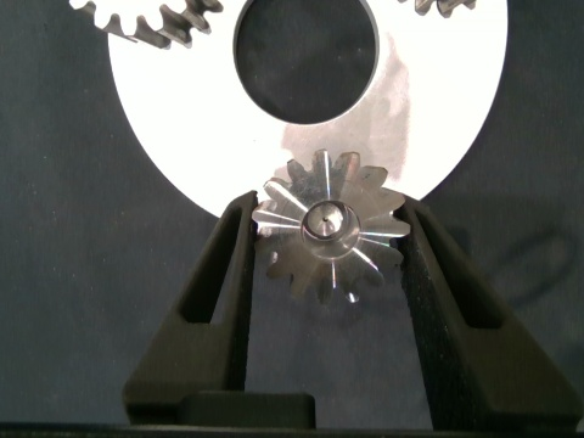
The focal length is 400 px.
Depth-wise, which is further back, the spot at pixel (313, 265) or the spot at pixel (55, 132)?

spot at pixel (55, 132)

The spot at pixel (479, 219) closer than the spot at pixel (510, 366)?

Nope

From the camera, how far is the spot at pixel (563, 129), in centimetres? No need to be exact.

15

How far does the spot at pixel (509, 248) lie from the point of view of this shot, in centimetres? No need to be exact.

16

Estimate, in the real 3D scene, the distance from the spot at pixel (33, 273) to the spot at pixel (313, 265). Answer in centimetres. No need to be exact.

13

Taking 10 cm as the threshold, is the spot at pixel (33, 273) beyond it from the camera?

Yep

